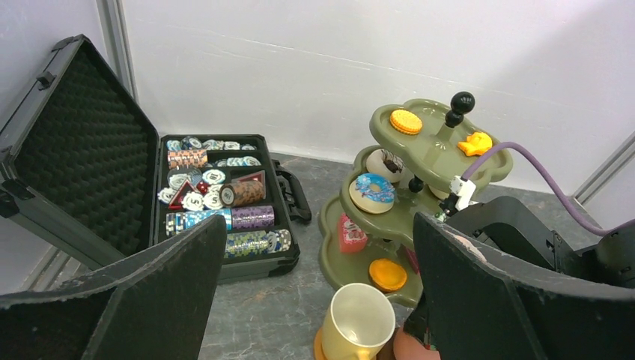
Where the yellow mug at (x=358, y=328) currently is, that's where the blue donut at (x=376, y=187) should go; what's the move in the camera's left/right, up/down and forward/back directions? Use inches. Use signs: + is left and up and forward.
+1.2, -7.5, -1.8

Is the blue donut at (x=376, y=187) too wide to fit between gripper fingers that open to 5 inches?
No.

